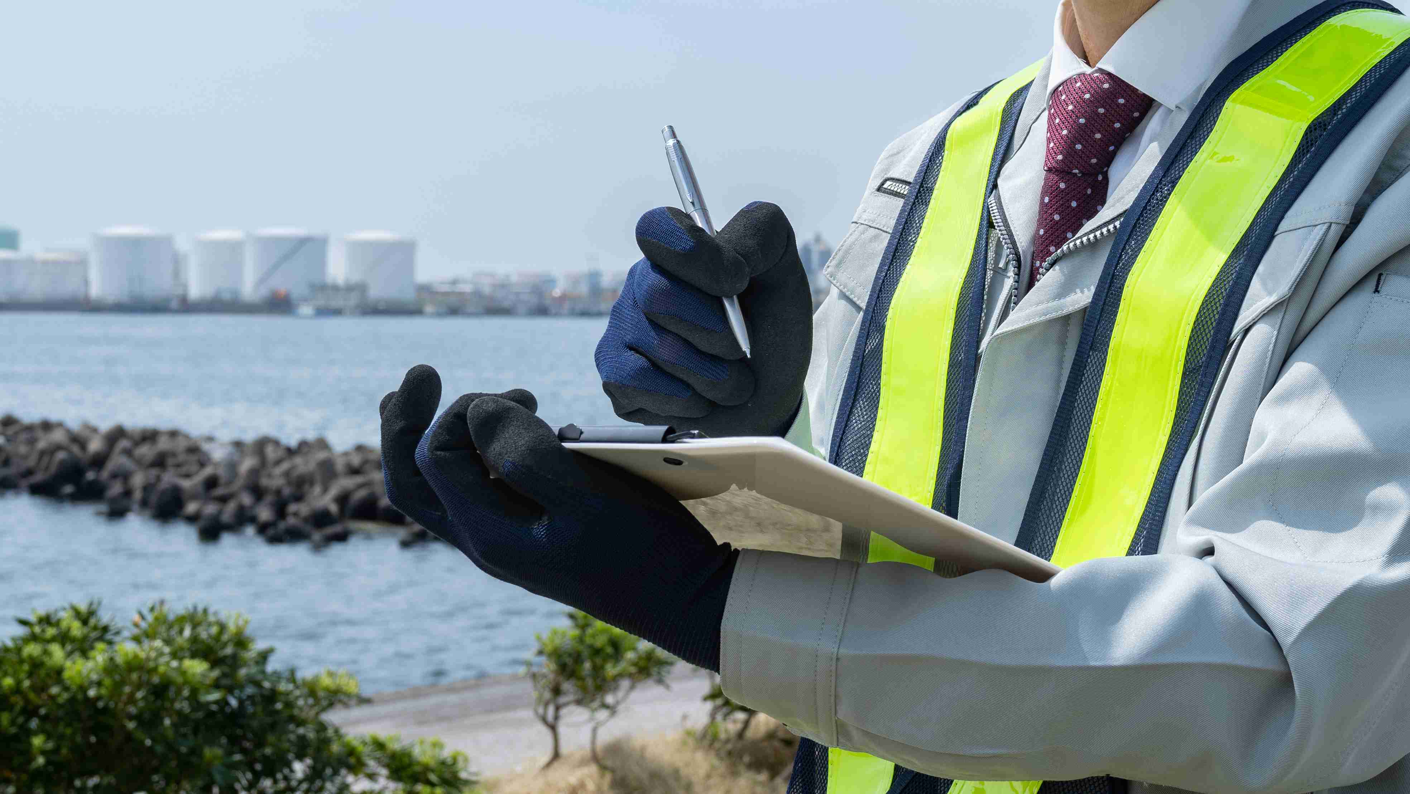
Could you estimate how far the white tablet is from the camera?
86.8cm, roughly.
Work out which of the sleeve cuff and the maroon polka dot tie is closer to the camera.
It looks like the sleeve cuff is nearer.
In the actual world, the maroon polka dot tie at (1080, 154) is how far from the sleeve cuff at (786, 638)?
They're about 36.5cm apart.
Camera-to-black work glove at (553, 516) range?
I'd say 91.5cm.
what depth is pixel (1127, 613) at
Pixel (1127, 613) sits about 87.5cm away.
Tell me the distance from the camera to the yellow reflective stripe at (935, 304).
Somewhere near 112.0cm.
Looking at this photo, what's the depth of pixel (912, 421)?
The depth is 111.8cm.
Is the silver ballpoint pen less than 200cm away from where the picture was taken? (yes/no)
Yes.
